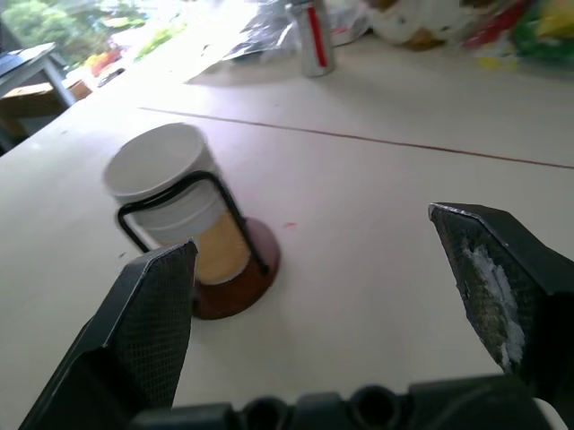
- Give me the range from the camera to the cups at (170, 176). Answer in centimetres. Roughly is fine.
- The distance from the camera to the cups at (170, 176) is 23 cm.
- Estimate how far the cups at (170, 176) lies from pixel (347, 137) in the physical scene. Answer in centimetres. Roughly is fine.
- The 3D distance between pixel (347, 137) and the cups at (170, 176) comes to 25 cm.
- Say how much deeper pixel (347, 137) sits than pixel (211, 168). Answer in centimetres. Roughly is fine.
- The difference in camera distance, pixel (347, 137) minus pixel (211, 168), is 18 cm.
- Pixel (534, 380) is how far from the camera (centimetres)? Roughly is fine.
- The estimated depth of pixel (534, 380) from the camera is 6 cm.
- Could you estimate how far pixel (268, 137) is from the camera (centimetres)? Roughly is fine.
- The camera is separated from pixel (268, 137) by 44 cm.
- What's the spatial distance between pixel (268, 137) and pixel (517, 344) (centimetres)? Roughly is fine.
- Taking depth into account, pixel (268, 137) and pixel (517, 344) are 40 cm apart.
